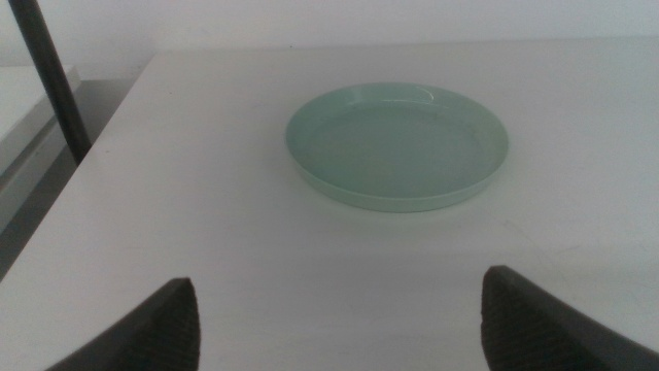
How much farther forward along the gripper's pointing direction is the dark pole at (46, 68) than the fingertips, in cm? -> 28.2 centimeters
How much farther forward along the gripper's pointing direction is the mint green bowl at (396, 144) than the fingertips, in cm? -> 30.0 centimeters
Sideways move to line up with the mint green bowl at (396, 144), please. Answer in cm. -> right: 5.7 centimeters
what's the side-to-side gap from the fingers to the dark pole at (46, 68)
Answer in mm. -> left: 229 millimeters
